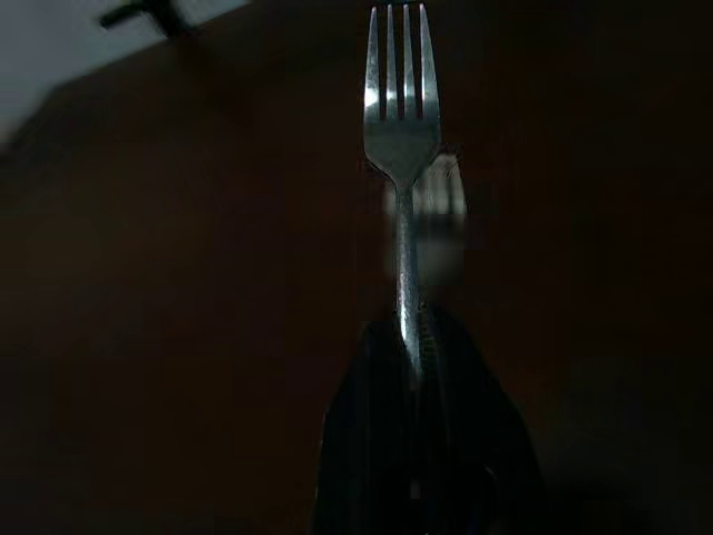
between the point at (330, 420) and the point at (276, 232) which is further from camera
the point at (276, 232)

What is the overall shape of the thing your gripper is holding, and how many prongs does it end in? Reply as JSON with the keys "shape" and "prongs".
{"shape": "long and slender, widening into a pronged head", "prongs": 4}

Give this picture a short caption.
Metal fork held over a dark surface

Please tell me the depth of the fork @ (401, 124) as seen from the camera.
roughly 13.1 cm

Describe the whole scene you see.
A dark gripper at the bottom of the view holds a silver fork with its tines pointing up the image. Below it is a dark brownish surface, with a blurry, pale fork-like shape that may be a reflection. The scene is dimly lit, with a grey area and a blurry dark object in the top left corner.

